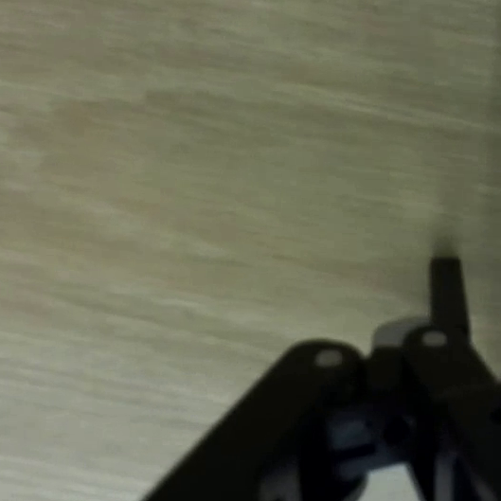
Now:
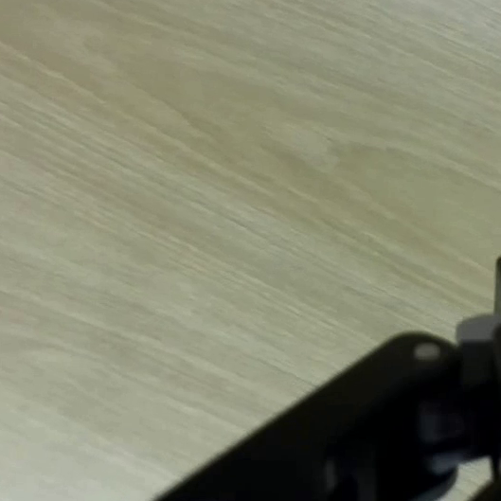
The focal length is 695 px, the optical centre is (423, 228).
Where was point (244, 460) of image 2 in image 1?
on the gripper
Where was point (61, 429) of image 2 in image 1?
out of view
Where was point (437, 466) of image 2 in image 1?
on the gripper
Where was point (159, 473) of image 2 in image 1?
out of view
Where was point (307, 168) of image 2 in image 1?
out of view
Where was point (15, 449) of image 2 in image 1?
out of view
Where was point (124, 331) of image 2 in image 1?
out of view
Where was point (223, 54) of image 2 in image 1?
out of view
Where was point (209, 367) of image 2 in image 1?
out of view
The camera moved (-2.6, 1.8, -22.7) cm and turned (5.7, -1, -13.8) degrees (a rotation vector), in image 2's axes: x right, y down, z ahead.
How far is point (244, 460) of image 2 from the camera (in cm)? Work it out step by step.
Same point in image 1: it moves with the camera, so can't triangulate
Estimated depth: about 9.4 cm
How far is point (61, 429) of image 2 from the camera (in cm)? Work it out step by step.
Same point in image 1: out of view, so can't triangulate
Estimated depth: about 44.6 cm
